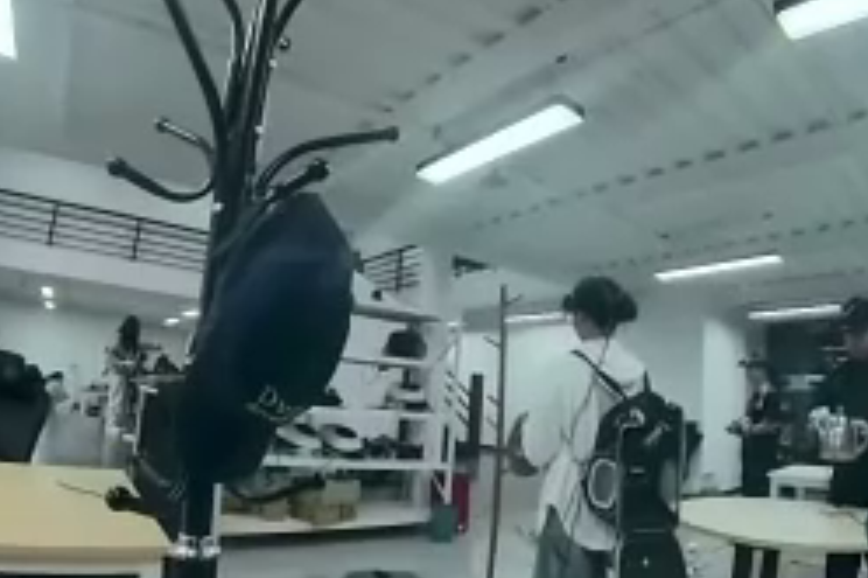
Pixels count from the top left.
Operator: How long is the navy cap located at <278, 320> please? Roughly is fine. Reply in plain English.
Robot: About 0.29 metres.
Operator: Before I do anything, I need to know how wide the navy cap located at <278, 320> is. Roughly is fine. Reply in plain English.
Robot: It's about 0.12 metres across.
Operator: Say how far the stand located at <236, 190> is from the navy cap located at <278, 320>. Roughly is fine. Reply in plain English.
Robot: Roughly 0.20 metres in a straight line.
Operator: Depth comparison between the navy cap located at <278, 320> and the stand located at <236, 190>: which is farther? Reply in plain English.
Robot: The stand is more distant.
